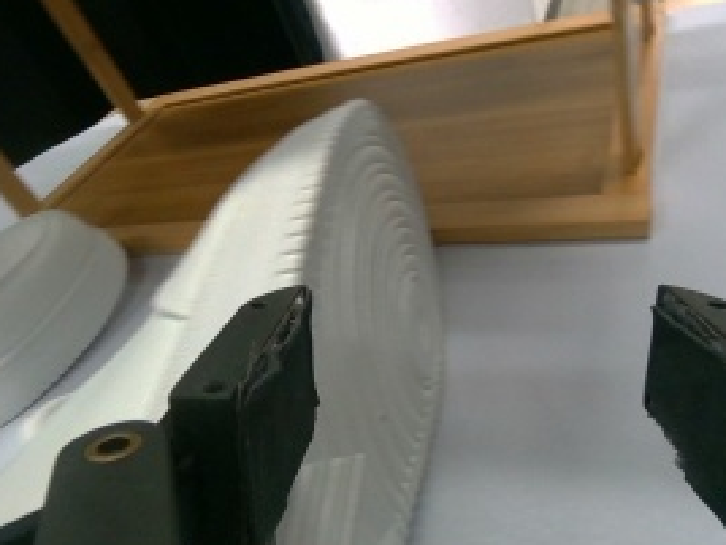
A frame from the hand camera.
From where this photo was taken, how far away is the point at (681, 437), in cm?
8.4 cm.
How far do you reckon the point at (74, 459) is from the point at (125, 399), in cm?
6.1 cm.
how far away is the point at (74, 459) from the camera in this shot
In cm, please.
6.9 cm.
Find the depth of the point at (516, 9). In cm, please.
176.3 cm.
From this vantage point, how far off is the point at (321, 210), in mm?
153 mm.
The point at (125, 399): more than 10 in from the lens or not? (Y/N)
N.
